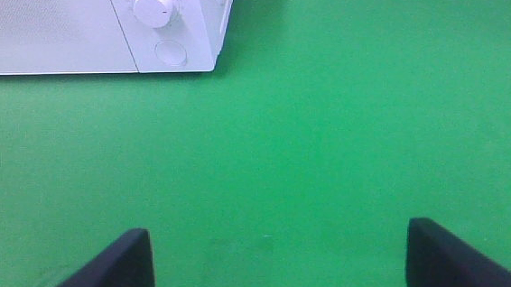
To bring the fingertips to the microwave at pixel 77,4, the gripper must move 19.4 centimetres to the left, 3.2 centimetres up and 39.1 centimetres forward.
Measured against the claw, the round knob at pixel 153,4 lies left.
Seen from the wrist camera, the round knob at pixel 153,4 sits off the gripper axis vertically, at 3.4 centimetres up.
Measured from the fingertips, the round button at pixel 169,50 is 42.4 centimetres away.
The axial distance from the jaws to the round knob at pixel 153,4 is 36.5 centimetres.
